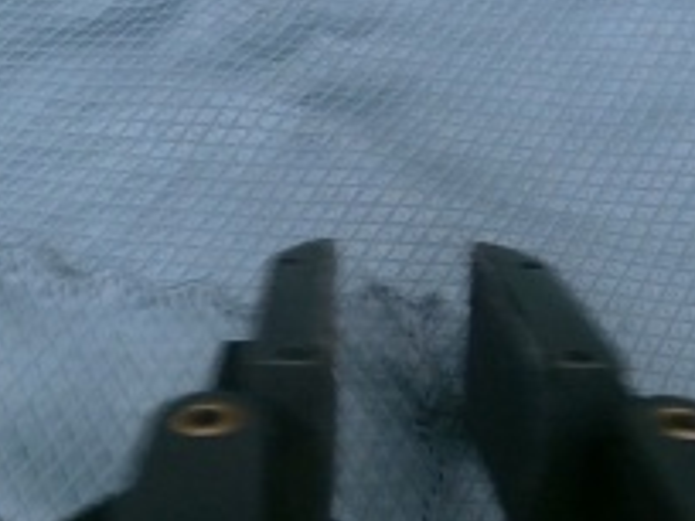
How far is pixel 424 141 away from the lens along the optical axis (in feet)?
0.37

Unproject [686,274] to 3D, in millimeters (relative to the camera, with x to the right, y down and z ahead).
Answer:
(46, 2, 101)

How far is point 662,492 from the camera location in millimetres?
60

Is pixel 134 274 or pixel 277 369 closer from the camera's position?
pixel 277 369

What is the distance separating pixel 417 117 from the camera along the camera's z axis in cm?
11.5

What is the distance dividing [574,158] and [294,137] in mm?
42

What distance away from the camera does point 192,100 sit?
0.374 feet

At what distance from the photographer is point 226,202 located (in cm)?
10.6

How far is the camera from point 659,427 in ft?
0.22

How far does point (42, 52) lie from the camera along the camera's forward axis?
12.0 centimetres

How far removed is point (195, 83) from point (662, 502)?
88 mm

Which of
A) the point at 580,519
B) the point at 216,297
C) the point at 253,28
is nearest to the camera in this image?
the point at 580,519

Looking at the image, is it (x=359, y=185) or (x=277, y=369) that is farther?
(x=359, y=185)

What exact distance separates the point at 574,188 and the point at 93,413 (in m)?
0.07

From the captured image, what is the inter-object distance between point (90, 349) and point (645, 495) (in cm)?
6.8

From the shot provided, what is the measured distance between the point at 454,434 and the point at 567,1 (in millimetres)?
76

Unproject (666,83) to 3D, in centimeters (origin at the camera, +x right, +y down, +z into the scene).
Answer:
(4.9, -2.7, 11.6)

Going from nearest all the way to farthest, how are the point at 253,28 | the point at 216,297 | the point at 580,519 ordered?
1. the point at 580,519
2. the point at 216,297
3. the point at 253,28

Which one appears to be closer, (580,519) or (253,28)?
(580,519)

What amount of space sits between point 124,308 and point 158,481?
0.136 feet

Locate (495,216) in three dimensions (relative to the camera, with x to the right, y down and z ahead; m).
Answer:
(0.021, -0.006, 0.106)

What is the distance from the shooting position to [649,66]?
0.385 feet

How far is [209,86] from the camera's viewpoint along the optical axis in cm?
11.6
